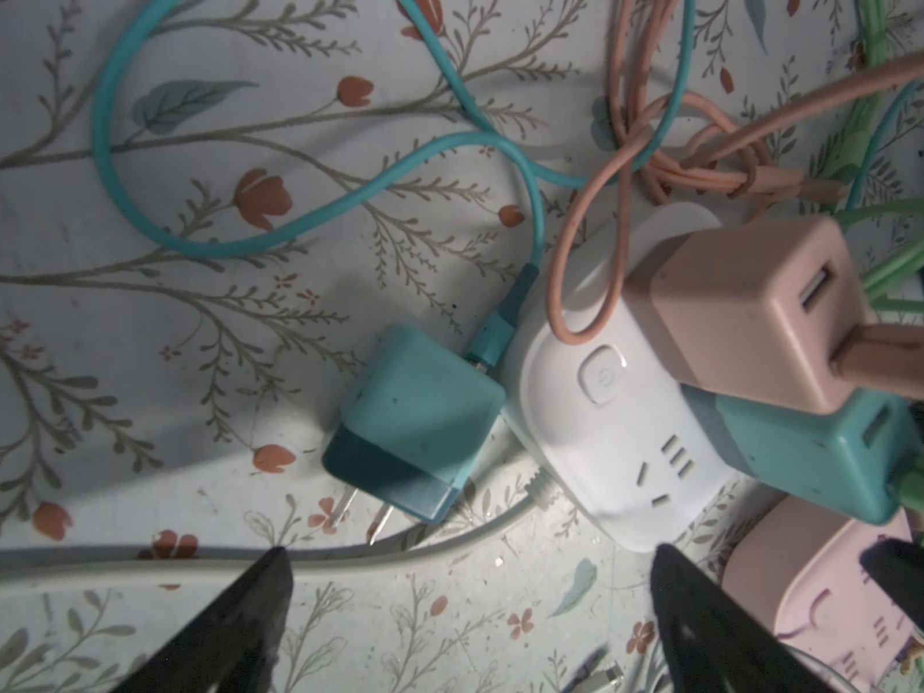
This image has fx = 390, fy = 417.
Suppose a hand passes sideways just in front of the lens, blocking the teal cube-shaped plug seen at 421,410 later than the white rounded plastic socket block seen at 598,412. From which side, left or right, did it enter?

right

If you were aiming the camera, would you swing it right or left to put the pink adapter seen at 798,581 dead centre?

right

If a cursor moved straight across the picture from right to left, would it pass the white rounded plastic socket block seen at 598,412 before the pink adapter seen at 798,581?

no

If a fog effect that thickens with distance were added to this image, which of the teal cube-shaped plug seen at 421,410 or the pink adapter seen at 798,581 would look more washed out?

the pink adapter

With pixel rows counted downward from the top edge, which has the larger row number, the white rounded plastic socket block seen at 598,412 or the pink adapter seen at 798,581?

the pink adapter

